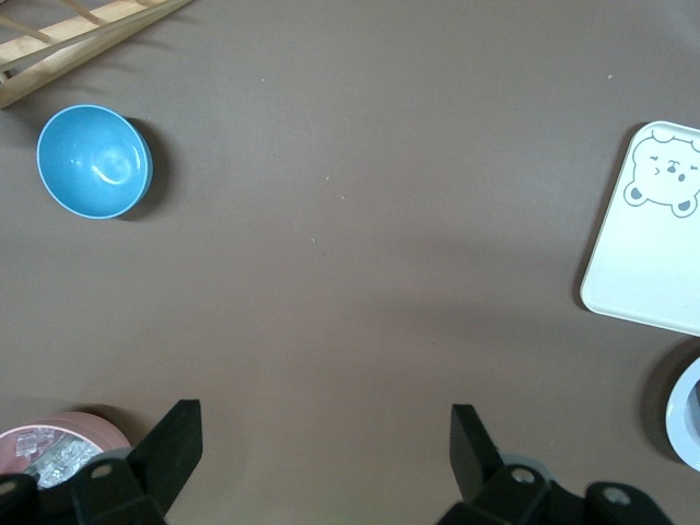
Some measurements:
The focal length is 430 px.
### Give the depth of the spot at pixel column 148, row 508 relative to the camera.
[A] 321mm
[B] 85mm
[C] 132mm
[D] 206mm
B

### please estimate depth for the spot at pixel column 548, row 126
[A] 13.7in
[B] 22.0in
B

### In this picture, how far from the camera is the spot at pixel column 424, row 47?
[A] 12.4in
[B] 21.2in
B

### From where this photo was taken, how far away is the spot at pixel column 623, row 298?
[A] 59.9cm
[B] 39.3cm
A

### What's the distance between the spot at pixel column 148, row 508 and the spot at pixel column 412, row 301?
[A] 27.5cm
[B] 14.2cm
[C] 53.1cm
C

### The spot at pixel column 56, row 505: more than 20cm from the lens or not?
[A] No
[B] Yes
A

